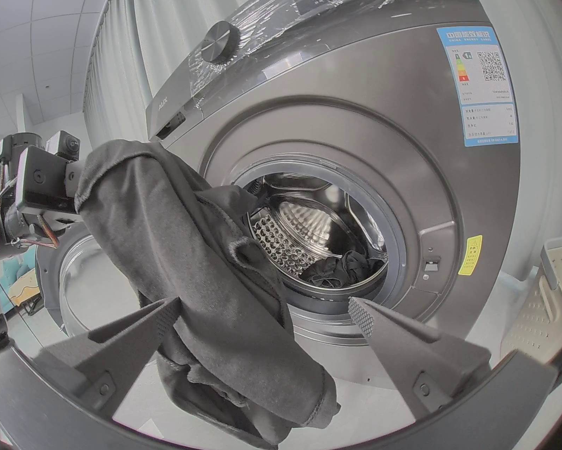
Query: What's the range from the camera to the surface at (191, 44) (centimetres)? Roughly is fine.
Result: The camera is 55 cm from the surface at (191, 44).
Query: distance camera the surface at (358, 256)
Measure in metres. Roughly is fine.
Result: Estimated at 0.49 m.
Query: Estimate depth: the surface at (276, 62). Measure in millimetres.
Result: Roughly 153 mm.
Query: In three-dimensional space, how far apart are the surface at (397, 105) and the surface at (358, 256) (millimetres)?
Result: My estimate is 419 mm.
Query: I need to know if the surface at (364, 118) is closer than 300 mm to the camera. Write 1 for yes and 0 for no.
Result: 1
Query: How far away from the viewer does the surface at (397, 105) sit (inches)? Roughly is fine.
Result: Roughly 5 in from the viewpoint.
